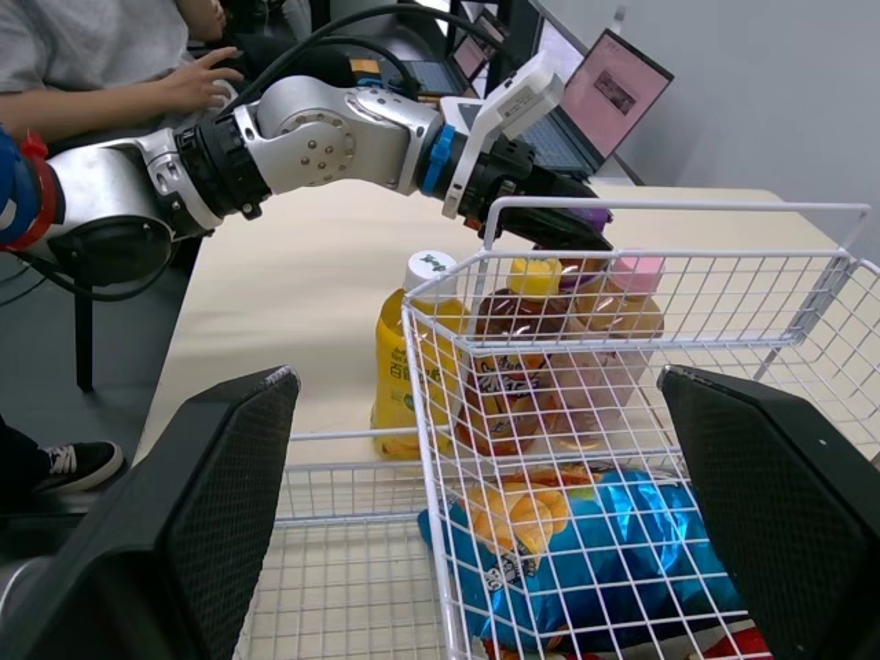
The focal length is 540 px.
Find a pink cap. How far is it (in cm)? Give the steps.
Pixel: (637, 275)
Edges: (611, 275), (662, 275)
Size in pixels = 662 - 611 = 51 px
Physical size ≈ 3.1 cm
Depth = focal length · physical size / size in pixels = 540 · 3.1 / 51 = 32.8 cm
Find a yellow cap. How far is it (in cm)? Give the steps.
Pixel: (532, 278)
Edges: (508, 278), (560, 278)
Size in pixels = 560 - 508 = 52 px
Physical size ≈ 3.0 cm
Depth = focal length · physical size / size in pixels = 540 · 3.0 / 52 = 31.2 cm
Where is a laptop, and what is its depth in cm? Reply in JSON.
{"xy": [615, 85], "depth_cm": 106.4}
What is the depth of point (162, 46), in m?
0.976
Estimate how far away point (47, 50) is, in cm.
87.5
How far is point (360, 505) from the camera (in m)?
0.346
